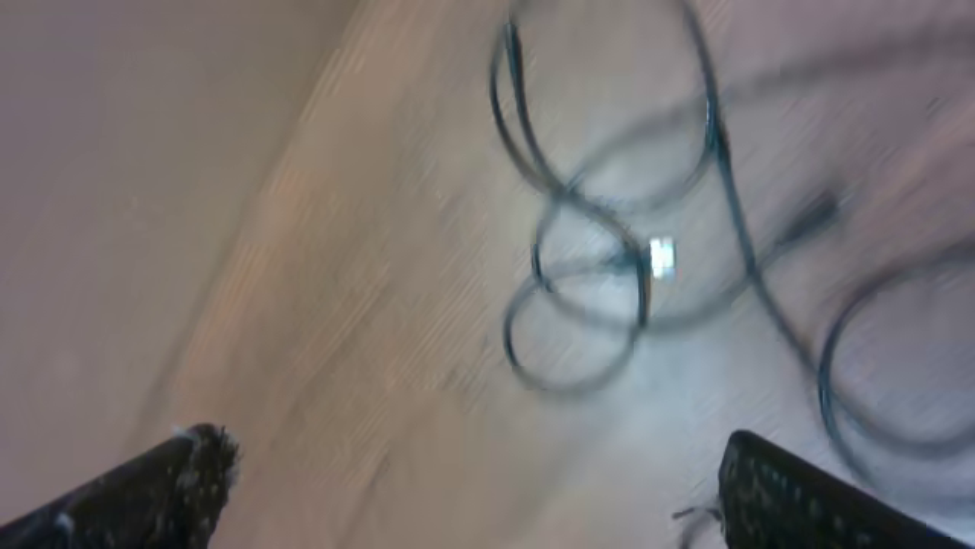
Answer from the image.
The straight-line distance between the gripper tips and the silver plug at [658, 258] is 25.2 cm.
